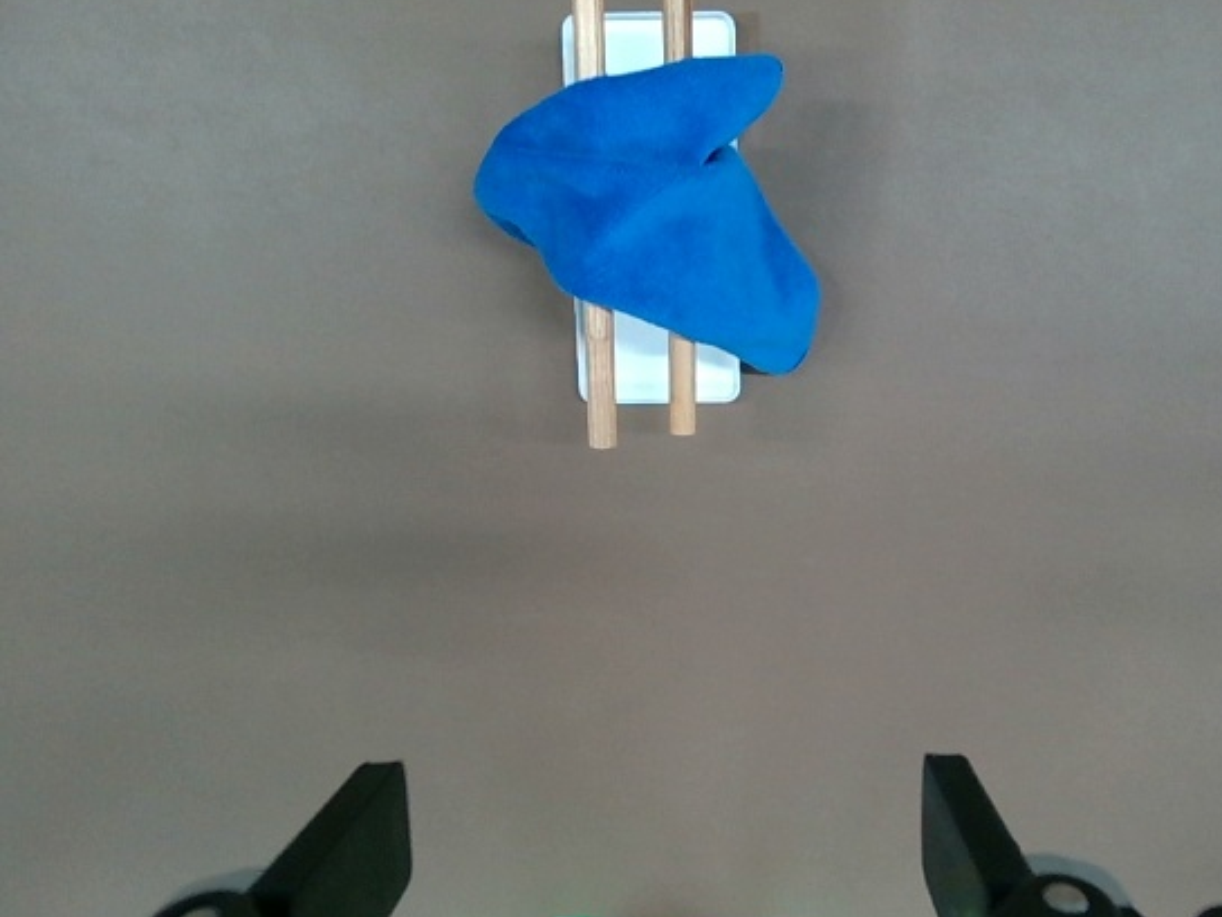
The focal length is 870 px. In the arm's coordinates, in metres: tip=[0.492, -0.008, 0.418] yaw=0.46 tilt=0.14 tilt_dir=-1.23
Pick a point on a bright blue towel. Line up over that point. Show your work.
Bright blue towel: pixel (619, 178)
Spot straight below the gripper: (718, 397)
Offset right in the image ~ -0.041 m
Offset up in the image ~ 0.130 m
Image right, in the arm's axes = (cos(yaw), sin(yaw)) = (cos(0.46), sin(0.46)) = (0.896, 0.444)
Image up, in the arm's axes = (-sin(yaw), cos(yaw)) = (-0.444, 0.896)
Move = offset right * image right + offset up * image up = -0.041 * (0.896, 0.444) + 0.130 * (-0.444, 0.896) = (-0.094, 0.098) m
New position = tip + move = (0.492, -0.008) + (-0.094, 0.098) = (0.398, 0.090) m
Distance to move = sqrt((-0.094)**2 + 0.098**2) = 0.136 m
Lined up already (within 0.02 m)? 0.136 >= 0.02, so no
